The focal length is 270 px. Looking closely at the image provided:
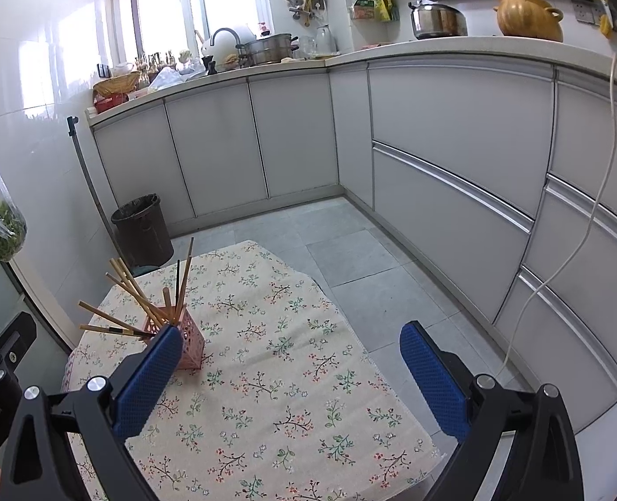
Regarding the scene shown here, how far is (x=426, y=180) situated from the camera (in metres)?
0.780

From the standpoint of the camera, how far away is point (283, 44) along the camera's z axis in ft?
3.827

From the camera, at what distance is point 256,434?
31.9 centimetres

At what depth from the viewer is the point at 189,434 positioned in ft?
1.032

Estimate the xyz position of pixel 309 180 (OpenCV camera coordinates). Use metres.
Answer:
(0.009, -0.385, 1.456)

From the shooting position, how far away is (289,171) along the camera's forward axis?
1393 mm

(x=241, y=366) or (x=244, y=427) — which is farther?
(x=241, y=366)

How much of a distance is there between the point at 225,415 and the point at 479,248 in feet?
2.303

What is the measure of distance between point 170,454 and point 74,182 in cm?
106.0

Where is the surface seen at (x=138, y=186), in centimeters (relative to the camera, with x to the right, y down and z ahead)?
(-86.6, -33.3, 115.7)

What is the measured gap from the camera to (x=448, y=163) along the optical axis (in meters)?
0.658

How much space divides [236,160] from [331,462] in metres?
1.297

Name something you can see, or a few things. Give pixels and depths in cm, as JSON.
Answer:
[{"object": "cloth", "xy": [297, 356], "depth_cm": 43.3}, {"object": "holder", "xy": [191, 347], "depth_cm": 41.3}, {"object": "chopsticks", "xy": [138, 294], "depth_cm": 39.5}]

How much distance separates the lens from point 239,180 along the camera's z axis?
133.4cm

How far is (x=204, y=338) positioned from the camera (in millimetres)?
481

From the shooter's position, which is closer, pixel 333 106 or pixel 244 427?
pixel 244 427

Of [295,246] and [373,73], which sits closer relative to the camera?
[373,73]

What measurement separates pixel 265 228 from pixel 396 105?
0.861m
